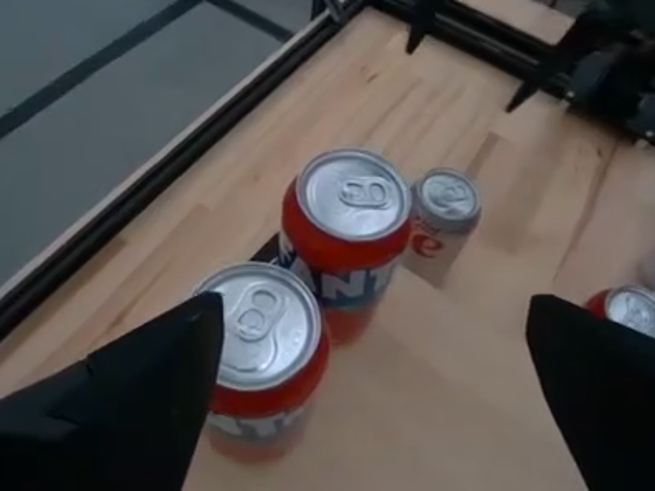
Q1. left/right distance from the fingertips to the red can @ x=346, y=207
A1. 0.004 m left.

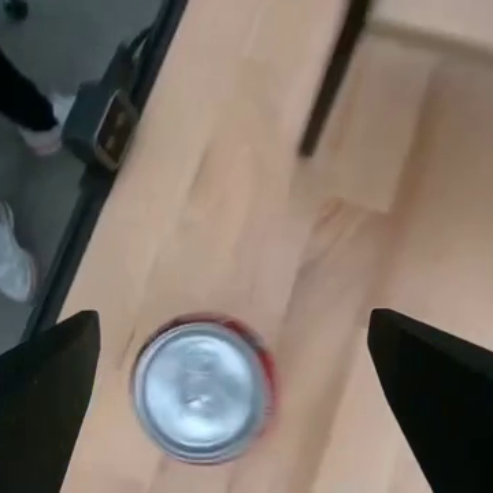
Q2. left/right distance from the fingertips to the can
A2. 0.008 m left.

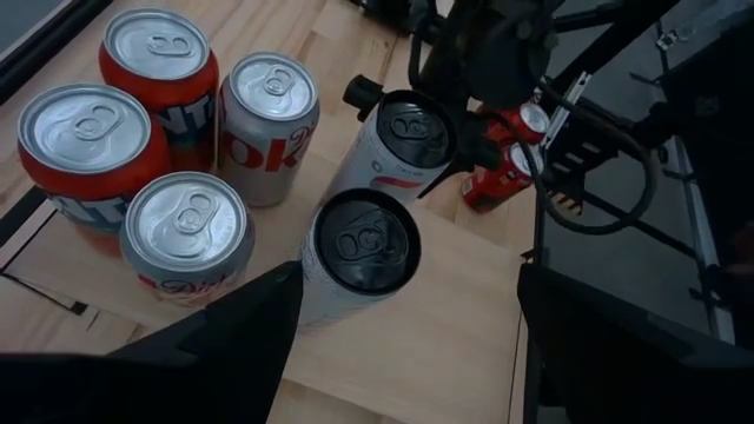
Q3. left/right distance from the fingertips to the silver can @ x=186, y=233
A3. 0.102 m left.

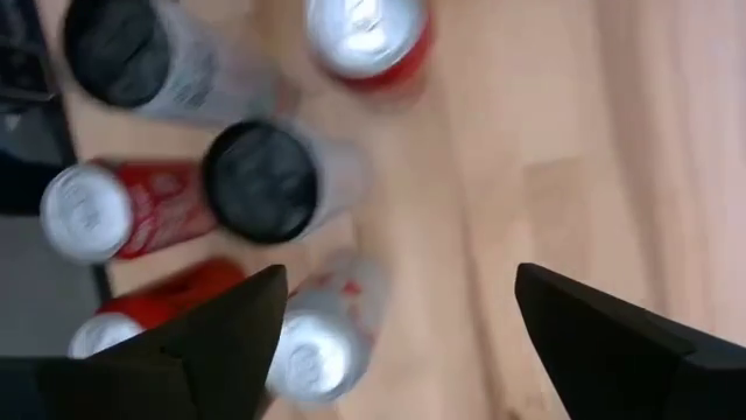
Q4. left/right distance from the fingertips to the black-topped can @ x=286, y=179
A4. 0.046 m left.

